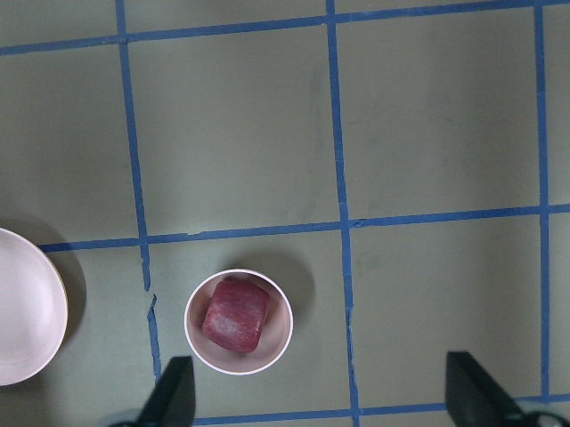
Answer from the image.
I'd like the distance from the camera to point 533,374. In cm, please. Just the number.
50.2
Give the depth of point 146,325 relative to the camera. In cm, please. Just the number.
51.0
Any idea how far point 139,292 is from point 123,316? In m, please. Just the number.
0.037
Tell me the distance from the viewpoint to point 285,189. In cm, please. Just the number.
49.1
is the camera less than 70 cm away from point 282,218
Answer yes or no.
yes
